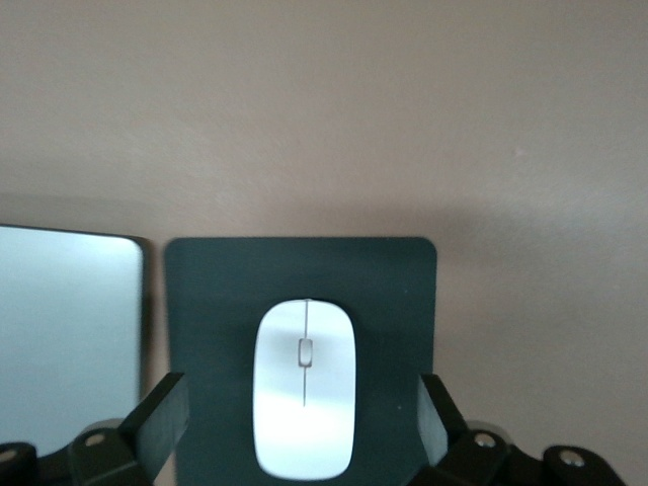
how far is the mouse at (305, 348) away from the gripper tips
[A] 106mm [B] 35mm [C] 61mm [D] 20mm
C
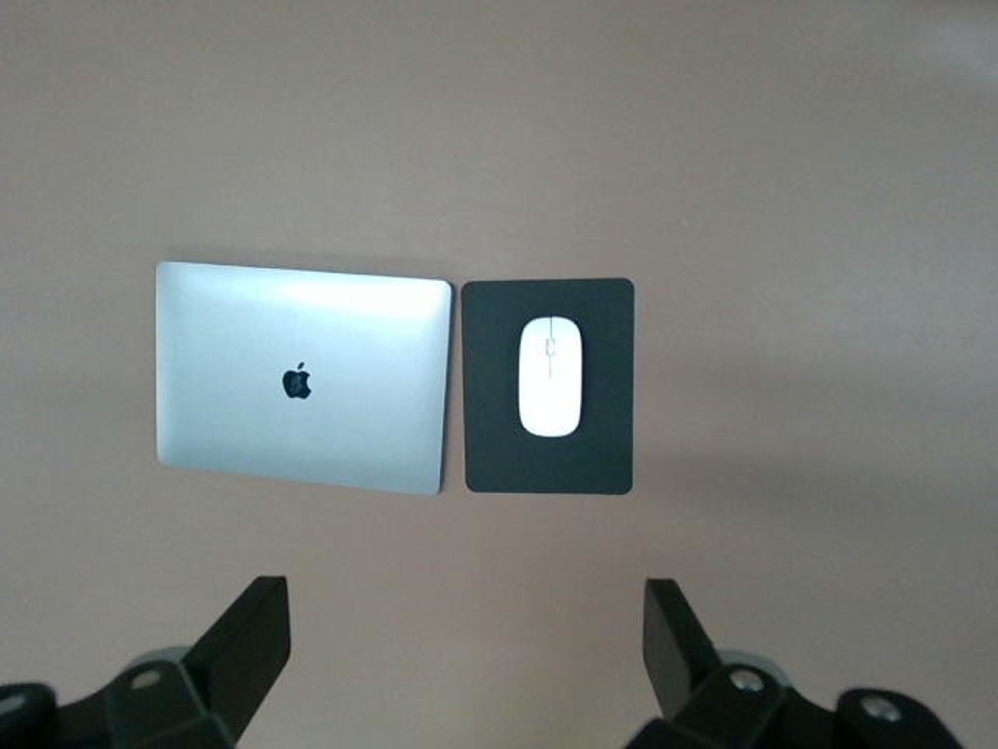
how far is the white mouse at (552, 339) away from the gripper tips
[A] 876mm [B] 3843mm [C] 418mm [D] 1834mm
C
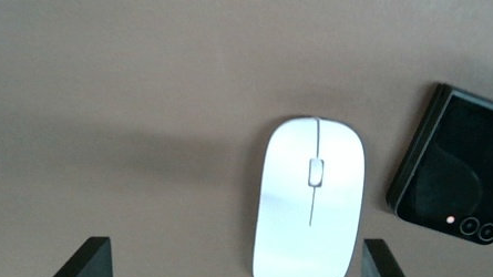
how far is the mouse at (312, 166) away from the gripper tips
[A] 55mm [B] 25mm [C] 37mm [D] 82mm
D
